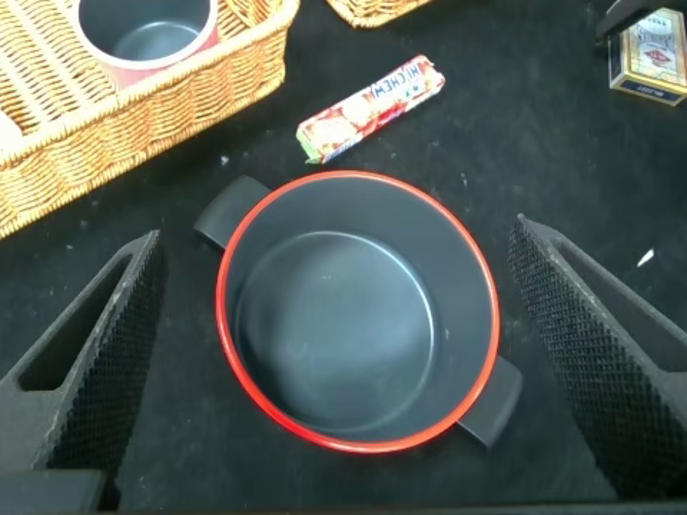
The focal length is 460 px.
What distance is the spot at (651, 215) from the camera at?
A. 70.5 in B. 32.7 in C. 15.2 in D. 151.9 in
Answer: C
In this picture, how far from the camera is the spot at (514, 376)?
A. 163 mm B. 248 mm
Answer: B
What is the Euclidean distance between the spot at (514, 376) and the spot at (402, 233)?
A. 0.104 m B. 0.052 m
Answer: A
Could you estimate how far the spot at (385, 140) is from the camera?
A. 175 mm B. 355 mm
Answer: B
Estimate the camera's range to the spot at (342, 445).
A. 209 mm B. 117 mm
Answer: A
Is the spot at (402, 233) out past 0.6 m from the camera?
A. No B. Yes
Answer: A
